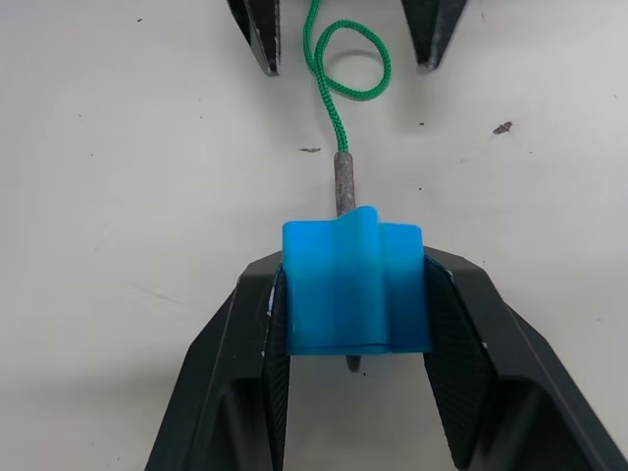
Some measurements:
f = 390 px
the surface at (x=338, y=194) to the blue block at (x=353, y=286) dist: 4 cm
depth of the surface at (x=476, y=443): 6 cm
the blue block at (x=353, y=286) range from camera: 8 cm
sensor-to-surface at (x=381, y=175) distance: 11 cm
